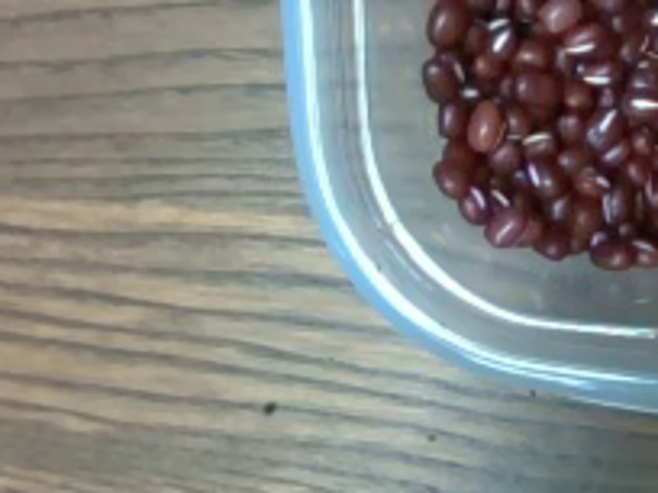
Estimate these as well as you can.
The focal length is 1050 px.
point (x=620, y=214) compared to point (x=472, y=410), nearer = point (x=620, y=214)
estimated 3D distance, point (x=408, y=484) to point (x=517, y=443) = 3 centimeters
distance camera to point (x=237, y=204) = 24 centimeters
